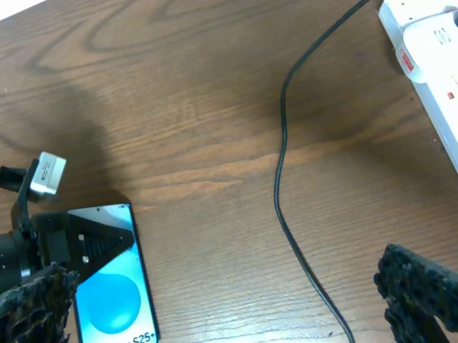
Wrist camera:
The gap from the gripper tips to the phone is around 26.1cm.
